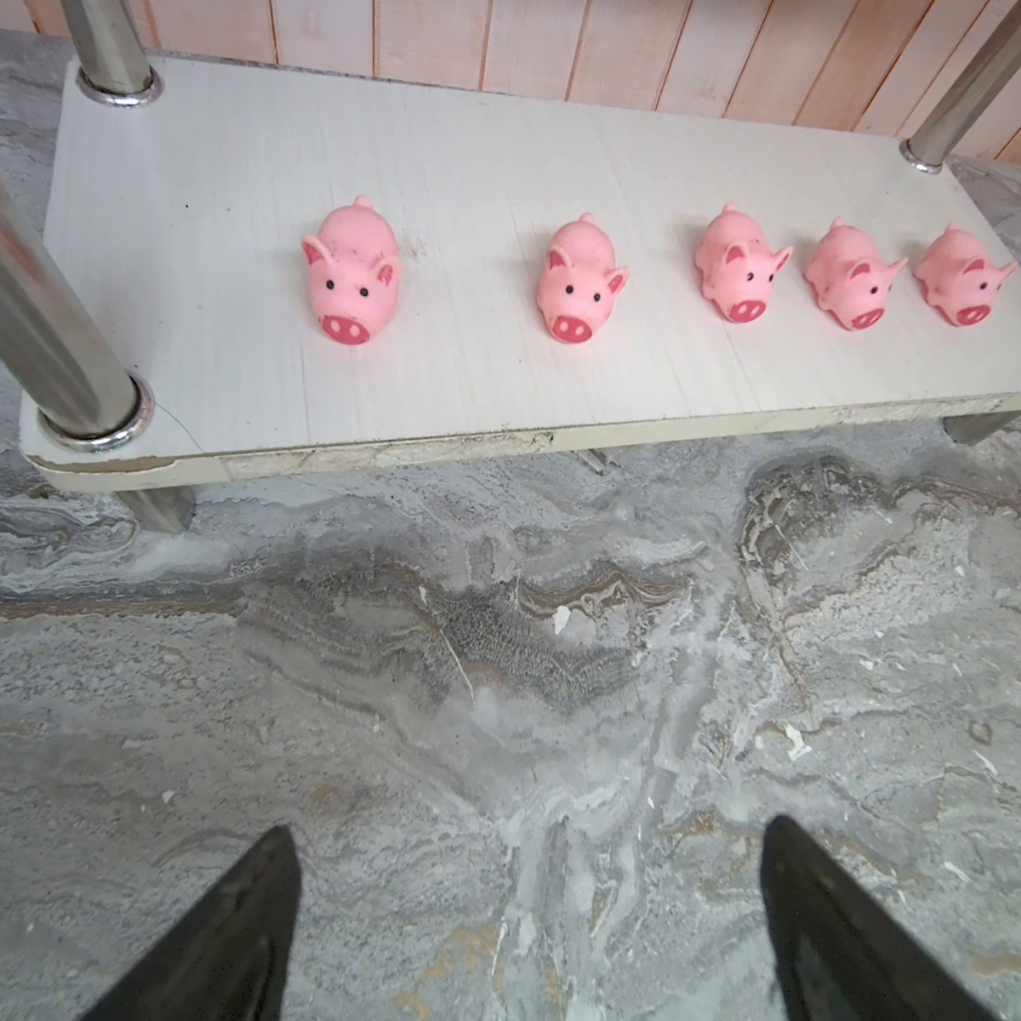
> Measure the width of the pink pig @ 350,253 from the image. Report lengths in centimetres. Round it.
3 cm.
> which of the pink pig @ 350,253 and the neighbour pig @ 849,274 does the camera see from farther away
The neighbour pig.
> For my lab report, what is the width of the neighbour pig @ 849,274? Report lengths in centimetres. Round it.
4 cm.
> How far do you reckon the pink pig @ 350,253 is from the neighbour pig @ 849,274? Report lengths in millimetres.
220 mm.
